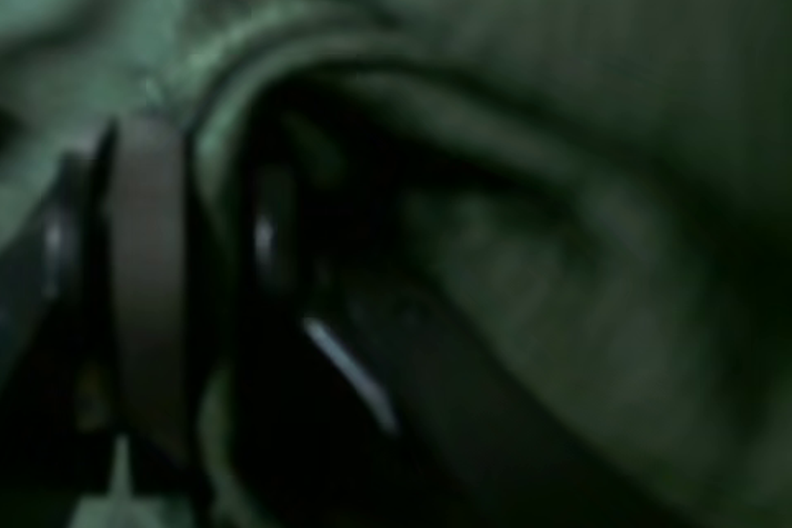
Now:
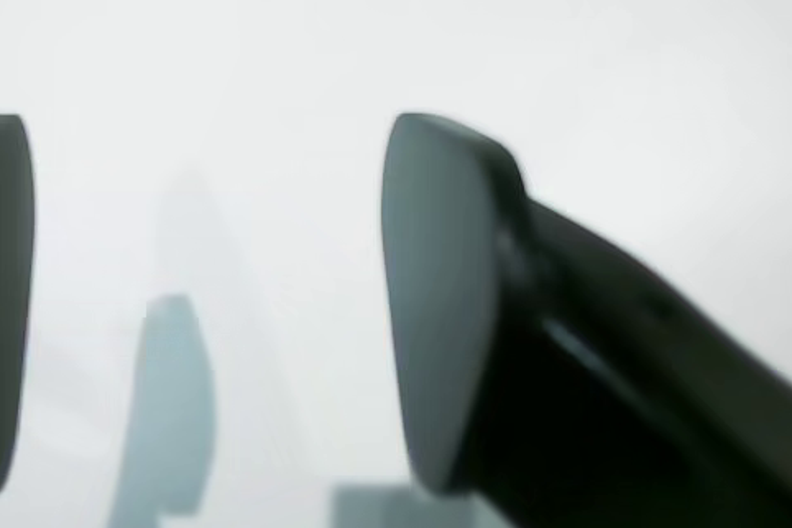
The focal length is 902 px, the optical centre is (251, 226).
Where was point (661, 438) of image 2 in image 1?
on the gripper
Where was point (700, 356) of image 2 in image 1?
on the gripper
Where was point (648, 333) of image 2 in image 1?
on the gripper
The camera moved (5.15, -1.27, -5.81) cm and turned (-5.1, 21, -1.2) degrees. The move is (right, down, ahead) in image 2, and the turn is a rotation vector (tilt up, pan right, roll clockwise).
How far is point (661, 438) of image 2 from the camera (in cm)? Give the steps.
In image 1: it moves with the camera, so can't triangulate
Depth ≈ 6.4 cm
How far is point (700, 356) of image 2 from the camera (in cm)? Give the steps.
In image 1: it moves with the camera, so can't triangulate
Depth ≈ 6.8 cm
